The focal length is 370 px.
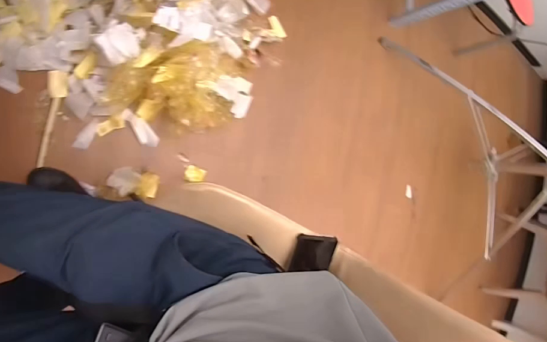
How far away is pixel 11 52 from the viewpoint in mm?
782

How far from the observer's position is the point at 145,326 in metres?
0.401

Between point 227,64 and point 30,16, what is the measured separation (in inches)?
23.06

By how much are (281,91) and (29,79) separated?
76.2 cm

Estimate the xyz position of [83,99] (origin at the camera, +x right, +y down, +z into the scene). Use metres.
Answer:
(-0.498, -0.202, 0.881)

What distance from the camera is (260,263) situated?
0.505 m

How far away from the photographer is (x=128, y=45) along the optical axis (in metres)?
0.809

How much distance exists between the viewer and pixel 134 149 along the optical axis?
0.976 meters

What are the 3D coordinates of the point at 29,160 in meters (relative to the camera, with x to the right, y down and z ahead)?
(-0.655, -0.044, 0.842)

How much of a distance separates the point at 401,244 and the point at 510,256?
0.881 m

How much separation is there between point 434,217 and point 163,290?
135.2 cm

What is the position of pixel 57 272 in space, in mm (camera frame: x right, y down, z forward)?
(-292, 135, 427)

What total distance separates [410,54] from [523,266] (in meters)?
1.497

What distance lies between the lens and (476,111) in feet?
4.145

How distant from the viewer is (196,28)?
2.711ft

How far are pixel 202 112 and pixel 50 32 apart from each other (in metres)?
0.488

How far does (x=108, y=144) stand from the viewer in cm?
94.3

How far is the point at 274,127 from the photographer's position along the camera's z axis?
1.174 metres
